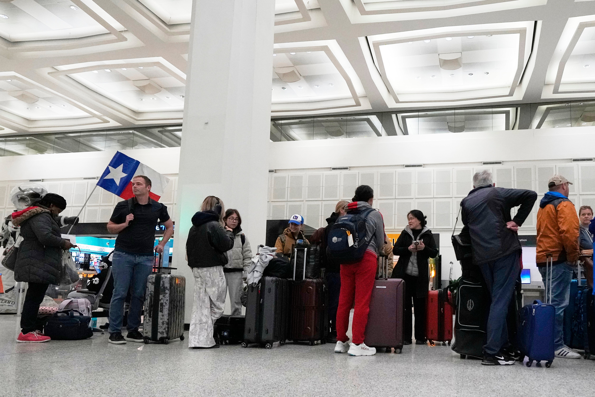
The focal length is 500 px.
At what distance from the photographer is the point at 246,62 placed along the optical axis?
687cm

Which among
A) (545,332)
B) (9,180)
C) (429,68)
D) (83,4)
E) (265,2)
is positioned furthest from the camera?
(9,180)

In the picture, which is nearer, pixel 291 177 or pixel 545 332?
pixel 545 332

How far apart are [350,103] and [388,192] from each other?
9.53 feet

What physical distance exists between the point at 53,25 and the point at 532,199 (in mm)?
11523

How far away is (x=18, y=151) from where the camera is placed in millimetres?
18766

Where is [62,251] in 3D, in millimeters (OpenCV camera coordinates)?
(-2491, 564, 5309)

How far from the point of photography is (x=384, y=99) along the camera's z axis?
47.1ft

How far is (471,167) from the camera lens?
1392 cm

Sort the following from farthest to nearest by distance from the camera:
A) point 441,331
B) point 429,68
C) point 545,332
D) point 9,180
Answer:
1. point 9,180
2. point 429,68
3. point 441,331
4. point 545,332

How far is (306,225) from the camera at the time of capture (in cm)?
1432

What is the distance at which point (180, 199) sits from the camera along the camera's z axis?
642cm

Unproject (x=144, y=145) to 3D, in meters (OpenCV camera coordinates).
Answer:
(-5.31, -1.85, 17.39)

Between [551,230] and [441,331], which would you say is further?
[441,331]

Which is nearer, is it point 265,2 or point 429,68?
point 265,2

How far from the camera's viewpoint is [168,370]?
135 inches

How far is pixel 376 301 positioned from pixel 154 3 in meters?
8.85

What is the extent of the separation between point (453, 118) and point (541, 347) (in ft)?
38.3

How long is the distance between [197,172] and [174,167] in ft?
34.4

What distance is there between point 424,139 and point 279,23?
230 inches

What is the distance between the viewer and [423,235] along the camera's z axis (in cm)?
588

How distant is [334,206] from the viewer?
51.8ft

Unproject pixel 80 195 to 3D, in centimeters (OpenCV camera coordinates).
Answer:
(-747, -10, 1723)
